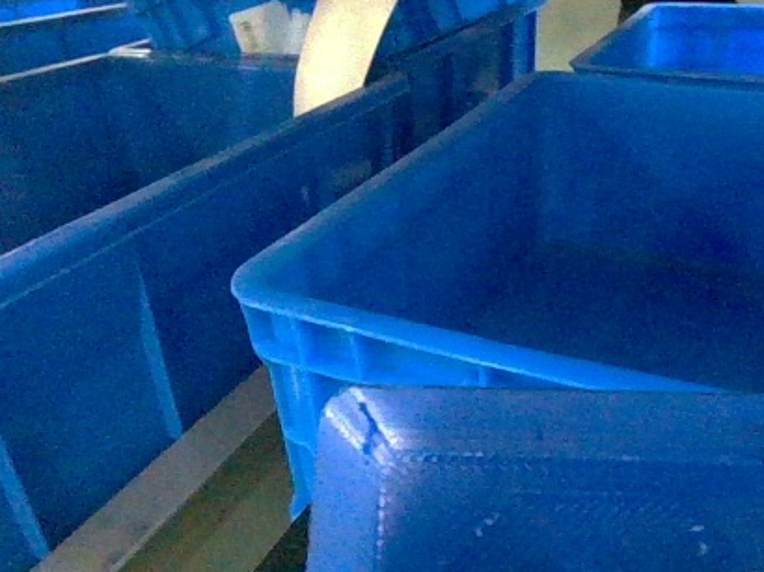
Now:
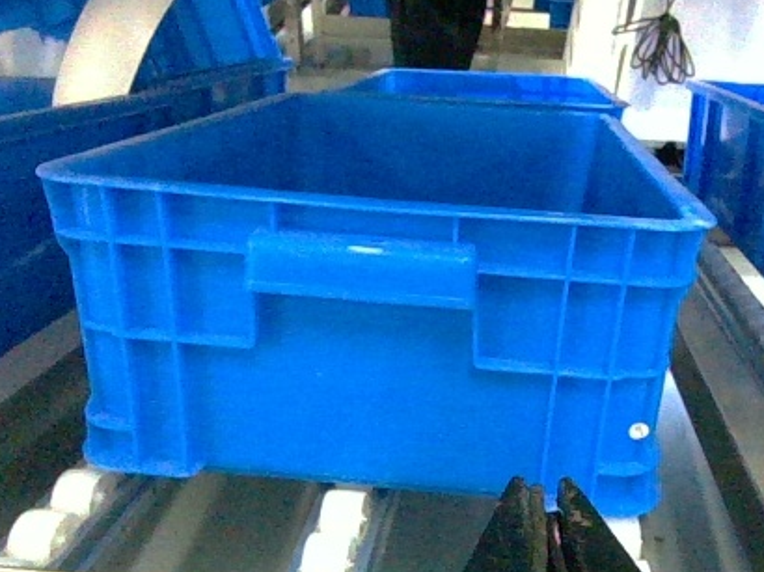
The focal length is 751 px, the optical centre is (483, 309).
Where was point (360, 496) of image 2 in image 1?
out of view
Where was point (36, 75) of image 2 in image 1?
[283, 51]
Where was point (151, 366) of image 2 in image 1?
hidden
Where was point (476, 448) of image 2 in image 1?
out of view
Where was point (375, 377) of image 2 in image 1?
hidden
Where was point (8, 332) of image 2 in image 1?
[238, 364]
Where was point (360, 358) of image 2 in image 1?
hidden
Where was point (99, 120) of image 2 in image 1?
[331, 124]
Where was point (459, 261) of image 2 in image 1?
hidden
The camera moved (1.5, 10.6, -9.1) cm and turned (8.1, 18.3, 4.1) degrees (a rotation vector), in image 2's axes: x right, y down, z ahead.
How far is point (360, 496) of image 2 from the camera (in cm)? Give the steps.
Same point in image 1: out of view, so can't triangulate
Depth by eye ≈ 40.9 cm
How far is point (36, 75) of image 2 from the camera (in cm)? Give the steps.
Same point in image 1: (283, 51)
Lens distortion: small
Without the rotation = (283, 51) rotated by (-8.1, -18.3, -4.1) degrees = (-11, 161)
Shift in y = 161 − 75 = 86 px
Pixels from centre = 161 − 309 = -148 px
Depth = (focal length × move down − pixels from centre × move ahead) ÷ shift = (751 × 10.6 − (-148) × (-9.1)) ÷ 86 = (7960.6 − 1346.8) ÷ 86 = 6613.8 ÷ 86 = 76.9 cm
